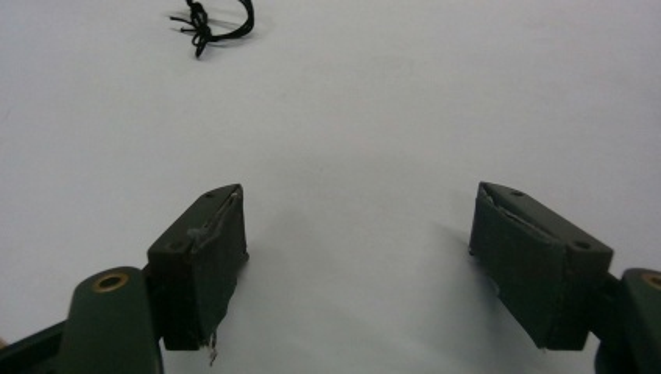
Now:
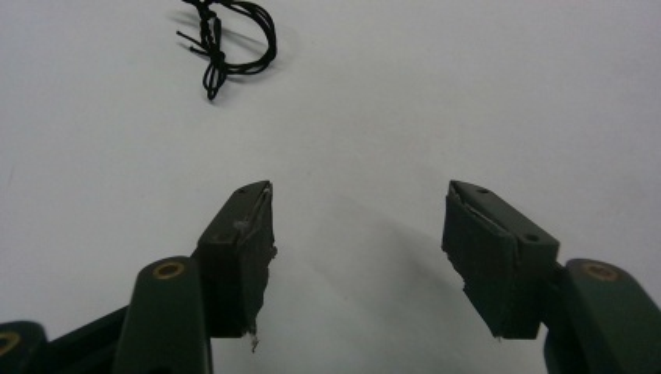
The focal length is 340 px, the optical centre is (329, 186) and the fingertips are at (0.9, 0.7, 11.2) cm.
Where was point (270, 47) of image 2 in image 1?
[249, 17]
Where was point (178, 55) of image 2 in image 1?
[169, 33]
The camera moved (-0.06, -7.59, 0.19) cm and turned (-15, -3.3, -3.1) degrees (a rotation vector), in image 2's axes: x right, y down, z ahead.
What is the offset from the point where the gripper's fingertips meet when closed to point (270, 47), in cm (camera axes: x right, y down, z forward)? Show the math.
In image 1: (249, 17)
Lens distortion: small
With the camera's turn undone = (249, 17) rotated by (15, 3.3, 3.1) degrees = (270, -115)
Disparity in y = -115 - 47 = -162 px
Pixels from centre = -115 - 186 = -301 px
Depth = (focal length × move down - pixels from centre × move ahead) / disparity = (340 × (-7.59) - (-301) × 0.19) / (-162) = (-2580.6 - (-57.19)) / (-162) = -2523.41 / (-162) = 15.6 cm
Right of the camera = (x - centre x) × depth / focal length = (270 - 329) × 15.6 / 340 = -2.7 cm
Down from the camera = (y - centre y) × depth / focal length = (47 - 186) × 15.6 / 340 = -6.4 cm
Offset = (right, down, depth) - fingertips = (-2.7, -6.4, 15.6) - (0.9, 0.7, 11.2) = (-3.6, -7.1, 4.4) cm
If I closed now, would that point be between the fingertips? no
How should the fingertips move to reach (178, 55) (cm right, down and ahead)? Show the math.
In image 1: (169, 33)
Lens distortion: small
With the camera's turn undone = (169, 33) rotated by (15, 3.3, 3.1) degrees = (179, -95)
Disparity in y = -95 - 55 = -150 px
Pixels from centre = -95 - 186 = -281 px
Depth = (focal length × move down - pixels from centre × move ahead) / disparity = (340 × (-7.59) - (-281) × 0.19) / (-150) = (-2580.6 - (-53.39)) / (-150) = -2527.21 / (-150) = 16.8 cm
Right of the camera = (x - centre x) × depth / focal length = (178 - 329) × 16.8 / 340 = -7.5 cm
Down from the camera = (y - centre y) × depth / focal length = (55 - 186) × 16.8 / 340 = -6.5 cm
Offset = (right, down, depth) - fingertips = (-7.5, -6.5, 16.8) - (0.9, 0.7, 11.2) = (-8.4, -7.2, 5.6) cm
If I closed now, would that point be between the fingertips? no
